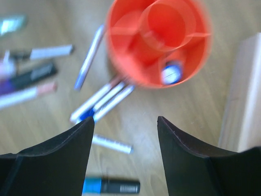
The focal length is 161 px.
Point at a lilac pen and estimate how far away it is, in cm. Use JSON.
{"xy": [89, 57], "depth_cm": 28.3}
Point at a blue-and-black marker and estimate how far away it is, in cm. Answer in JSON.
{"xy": [114, 186], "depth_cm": 28.4}
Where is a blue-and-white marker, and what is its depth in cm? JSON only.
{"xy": [171, 74], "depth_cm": 23.5}
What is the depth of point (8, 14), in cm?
27.3
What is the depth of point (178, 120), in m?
0.320
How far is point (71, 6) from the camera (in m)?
0.290
